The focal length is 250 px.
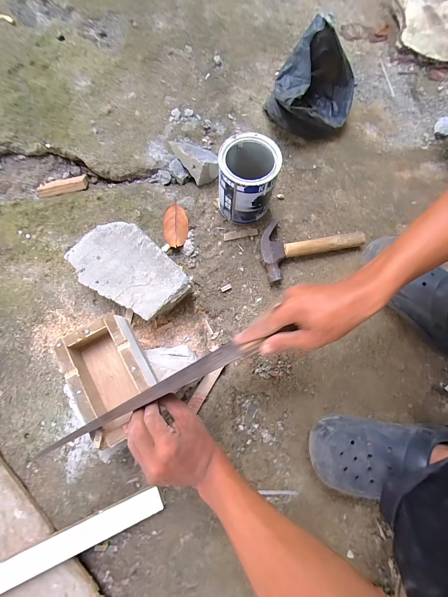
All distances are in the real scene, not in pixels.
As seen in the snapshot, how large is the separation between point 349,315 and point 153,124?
0.630 meters

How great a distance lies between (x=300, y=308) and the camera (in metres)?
0.286

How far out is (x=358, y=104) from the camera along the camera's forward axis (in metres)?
0.639

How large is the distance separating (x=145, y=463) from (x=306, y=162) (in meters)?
0.657

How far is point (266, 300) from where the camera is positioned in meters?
0.519

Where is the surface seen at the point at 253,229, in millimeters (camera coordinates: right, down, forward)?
(63, -150, 547)

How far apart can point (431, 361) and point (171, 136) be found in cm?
75.1

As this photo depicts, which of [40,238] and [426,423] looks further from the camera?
[40,238]

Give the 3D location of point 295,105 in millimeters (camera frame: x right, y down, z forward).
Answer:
(150, -406, 530)

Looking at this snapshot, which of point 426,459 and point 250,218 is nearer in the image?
point 426,459

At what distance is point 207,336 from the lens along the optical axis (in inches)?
20.11

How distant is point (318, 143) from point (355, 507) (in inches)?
29.73

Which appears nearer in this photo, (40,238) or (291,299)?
(291,299)

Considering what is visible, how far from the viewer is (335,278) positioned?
531 millimetres

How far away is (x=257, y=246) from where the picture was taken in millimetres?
542

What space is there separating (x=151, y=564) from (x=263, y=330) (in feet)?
1.484

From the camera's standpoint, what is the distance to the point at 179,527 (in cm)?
42.7

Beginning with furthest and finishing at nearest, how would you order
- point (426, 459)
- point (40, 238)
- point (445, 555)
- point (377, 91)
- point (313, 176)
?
point (377, 91)
point (313, 176)
point (40, 238)
point (426, 459)
point (445, 555)

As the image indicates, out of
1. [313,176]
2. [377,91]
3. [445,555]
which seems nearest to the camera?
[445,555]

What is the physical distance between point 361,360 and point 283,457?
0.774 feet

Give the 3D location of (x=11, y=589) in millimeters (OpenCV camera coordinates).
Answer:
(-323, 443, 385)

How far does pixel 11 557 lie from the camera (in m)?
0.398

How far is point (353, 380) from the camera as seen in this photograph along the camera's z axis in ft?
1.595
